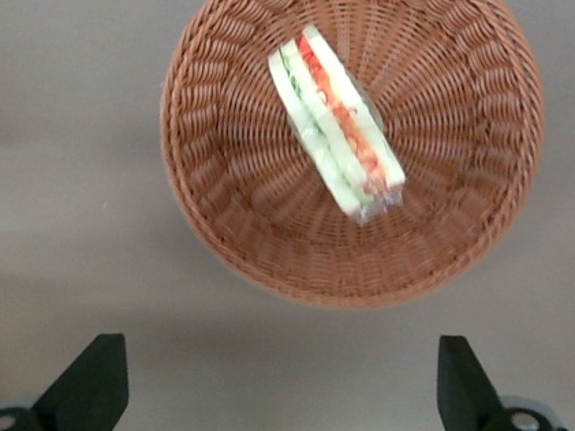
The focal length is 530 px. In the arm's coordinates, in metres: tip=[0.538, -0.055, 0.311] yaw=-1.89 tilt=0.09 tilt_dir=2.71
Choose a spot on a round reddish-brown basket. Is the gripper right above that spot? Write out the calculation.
Round reddish-brown basket: at (429, 42)
Going straight down, the gripper lands at: (313, 143)
Error right in the image ≈ 0.095 m
Error up in the image ≈ 0.085 m
Image right, in the arm's axes = (cos(yaw), sin(yaw)) = (cos(-1.89), sin(-1.89)) = (-0.314, -0.949)
Image up, in the arm's axes = (-sin(yaw), cos(yaw)) = (0.949, -0.314)
Move = error right × image right + error up × image up = 0.095 × (-0.314, -0.949) + 0.085 × (0.949, -0.314) = (0.051, -0.117) m
Target = tip + move = (0.538, -0.055) + (0.051, -0.117) = (0.589, -0.172) m
Distance to move = √(0.051² + (-0.117)²) = 0.128 m
Lined up (within 0.02 m)? 0.128 ≥ 0.02, so no
